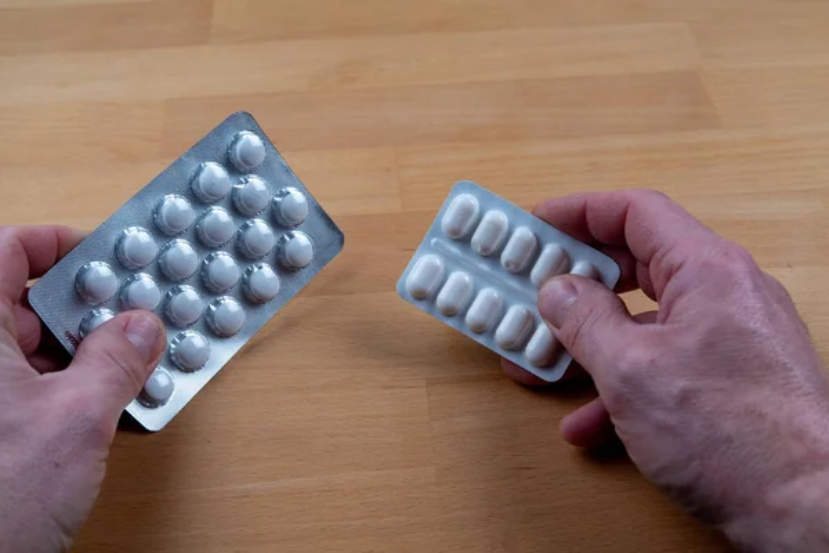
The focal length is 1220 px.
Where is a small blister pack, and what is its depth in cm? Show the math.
Pixel: (195, 261)
Endpoints: (68, 350), (294, 176)
Span in pixels = √((294 - 68)² + (350 - 176)²) = 285 px
Real span ≈ 10.3 cm
Distance from the camera = focal length × real span / span in pixels = 1220 × 10.3 / 285 = 44.1 cm
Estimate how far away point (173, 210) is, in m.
0.431
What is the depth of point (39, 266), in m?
0.424
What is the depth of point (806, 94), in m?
0.526
